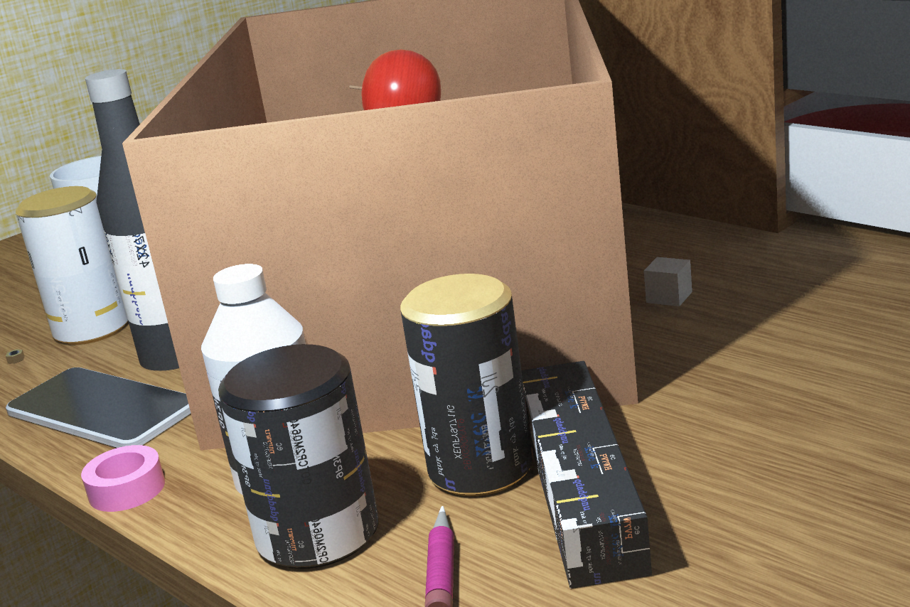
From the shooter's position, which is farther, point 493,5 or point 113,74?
point 493,5

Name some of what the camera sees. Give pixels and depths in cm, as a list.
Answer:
- nut (15, 356): 100.3 cm
- phone (102, 407): 89.0 cm

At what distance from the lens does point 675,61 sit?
3.455ft

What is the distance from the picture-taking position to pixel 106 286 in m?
1.015

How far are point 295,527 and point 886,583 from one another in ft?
1.026

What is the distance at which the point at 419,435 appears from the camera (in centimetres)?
80.7

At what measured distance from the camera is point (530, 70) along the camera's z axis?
1113mm

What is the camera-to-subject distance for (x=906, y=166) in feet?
3.128

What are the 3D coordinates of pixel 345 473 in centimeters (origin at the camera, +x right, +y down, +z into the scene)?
(-6.1, 9.4, 67.0)

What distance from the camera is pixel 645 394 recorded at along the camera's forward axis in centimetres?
81.7

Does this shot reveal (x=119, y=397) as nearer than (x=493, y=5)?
Yes

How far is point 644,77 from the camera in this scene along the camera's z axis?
108.5cm

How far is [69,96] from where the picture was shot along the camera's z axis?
133.8cm

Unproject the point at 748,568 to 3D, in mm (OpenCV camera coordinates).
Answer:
(155, 139, 634)

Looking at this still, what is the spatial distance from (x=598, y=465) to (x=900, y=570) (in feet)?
0.538

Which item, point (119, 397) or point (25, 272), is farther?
point (25, 272)

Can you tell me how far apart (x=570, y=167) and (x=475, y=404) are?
0.159 meters

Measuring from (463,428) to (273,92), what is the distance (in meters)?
0.529
